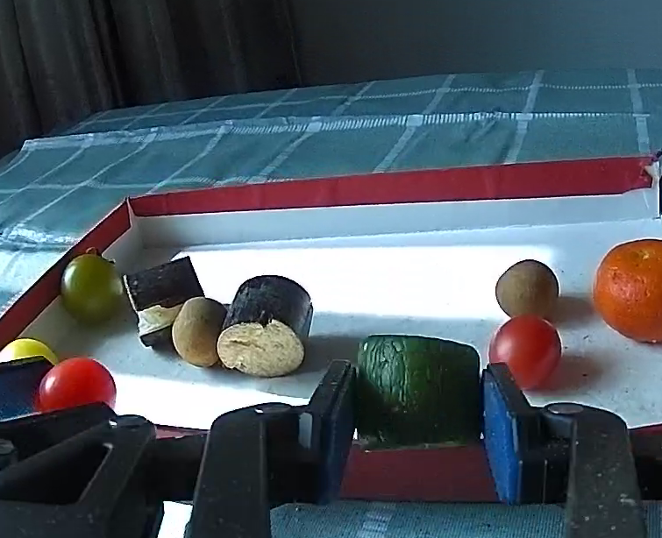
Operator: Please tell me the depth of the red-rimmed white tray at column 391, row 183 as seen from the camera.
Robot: The distance between the camera and the red-rimmed white tray at column 391, row 183 comes out to 13.7 in.
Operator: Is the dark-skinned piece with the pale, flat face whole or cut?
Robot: Cut
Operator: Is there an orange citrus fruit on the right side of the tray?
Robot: Yes, an orange citrus fruit sits at the right side of the tray.
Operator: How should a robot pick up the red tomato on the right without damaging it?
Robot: Grip it gently to avoid squashing it.
